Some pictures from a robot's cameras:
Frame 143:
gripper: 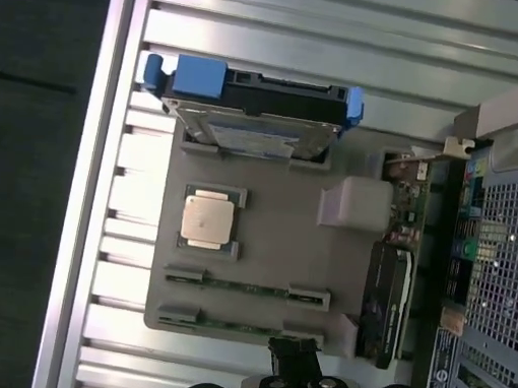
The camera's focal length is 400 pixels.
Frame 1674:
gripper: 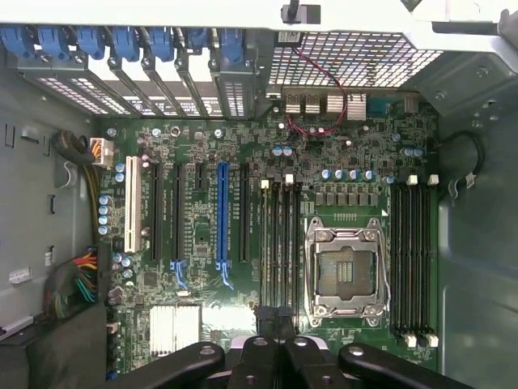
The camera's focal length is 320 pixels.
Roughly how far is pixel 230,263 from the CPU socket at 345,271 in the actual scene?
~10.9 cm.

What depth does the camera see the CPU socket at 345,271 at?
~30.0 cm.

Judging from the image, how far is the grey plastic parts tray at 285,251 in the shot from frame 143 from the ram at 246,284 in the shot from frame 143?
~4.6 cm.

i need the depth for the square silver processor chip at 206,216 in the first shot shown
~34.9 cm.

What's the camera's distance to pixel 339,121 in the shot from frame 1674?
~29.9 cm.

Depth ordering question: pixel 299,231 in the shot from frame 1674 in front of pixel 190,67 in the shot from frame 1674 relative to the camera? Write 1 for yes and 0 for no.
0

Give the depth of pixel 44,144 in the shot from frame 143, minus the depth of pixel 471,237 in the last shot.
96.1 cm.

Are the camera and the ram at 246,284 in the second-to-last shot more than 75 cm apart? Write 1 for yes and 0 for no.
0

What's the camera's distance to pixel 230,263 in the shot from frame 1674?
~29.9 cm.

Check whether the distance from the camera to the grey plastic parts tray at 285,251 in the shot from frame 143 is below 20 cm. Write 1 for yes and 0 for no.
0

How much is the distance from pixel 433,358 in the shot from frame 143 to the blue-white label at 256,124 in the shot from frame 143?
~26.8 cm.

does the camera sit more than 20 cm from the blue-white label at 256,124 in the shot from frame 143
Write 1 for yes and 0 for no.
1

